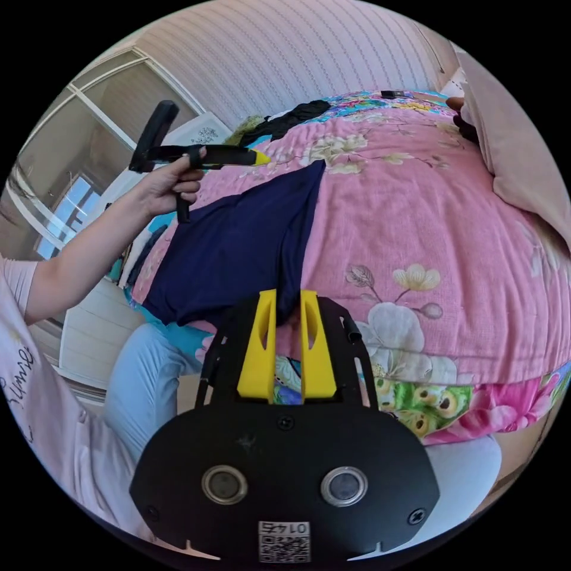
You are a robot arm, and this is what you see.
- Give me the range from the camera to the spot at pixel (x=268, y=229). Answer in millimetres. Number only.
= 262
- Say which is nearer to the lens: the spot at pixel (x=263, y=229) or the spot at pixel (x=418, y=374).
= spot at pixel (x=418, y=374)
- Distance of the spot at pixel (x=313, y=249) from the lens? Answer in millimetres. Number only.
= 212
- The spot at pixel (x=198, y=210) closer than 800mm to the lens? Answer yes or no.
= Yes
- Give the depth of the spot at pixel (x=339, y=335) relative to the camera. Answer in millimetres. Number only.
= 81
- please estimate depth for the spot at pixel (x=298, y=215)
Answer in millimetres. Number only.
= 248
